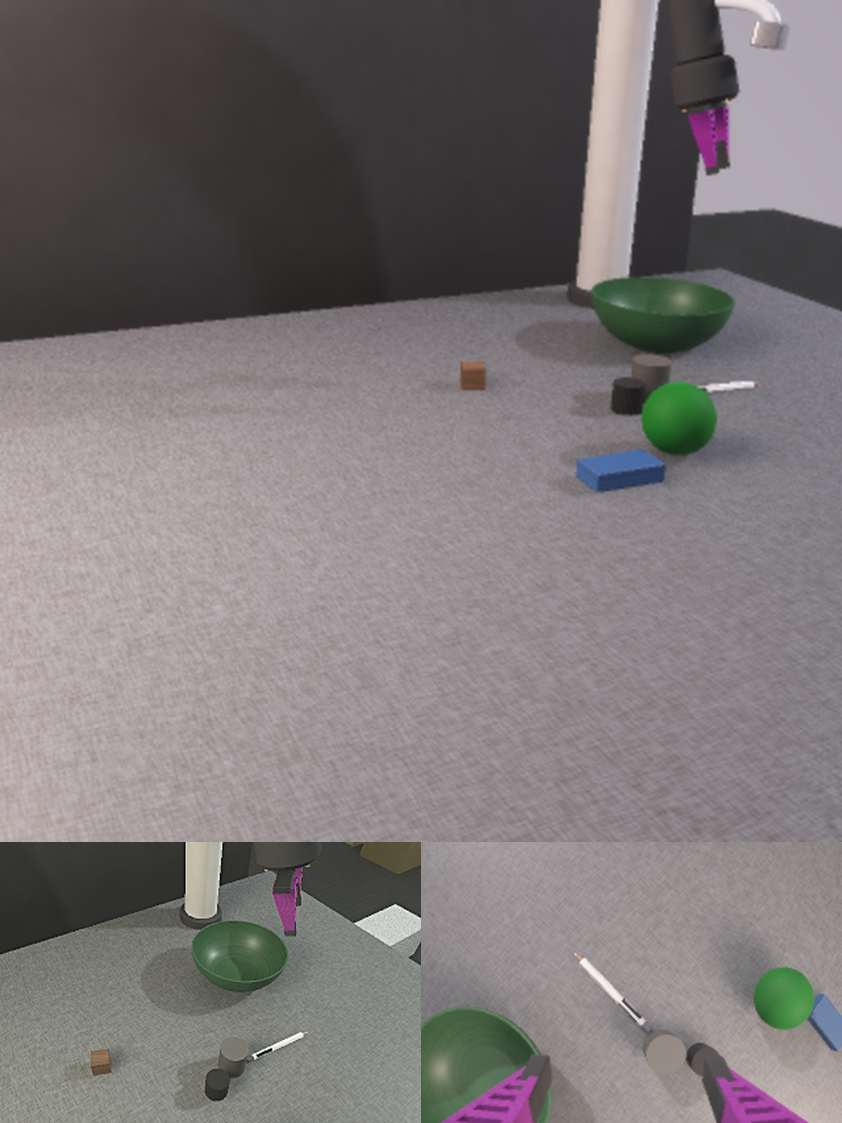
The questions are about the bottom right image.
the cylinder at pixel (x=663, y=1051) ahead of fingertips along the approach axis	173 mm.
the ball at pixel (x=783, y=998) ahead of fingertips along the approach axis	173 mm.
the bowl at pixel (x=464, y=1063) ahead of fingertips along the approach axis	192 mm.
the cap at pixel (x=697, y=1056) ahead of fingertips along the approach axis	183 mm.
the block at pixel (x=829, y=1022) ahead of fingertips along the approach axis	211 mm.
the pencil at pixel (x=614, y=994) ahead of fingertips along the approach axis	218 mm.
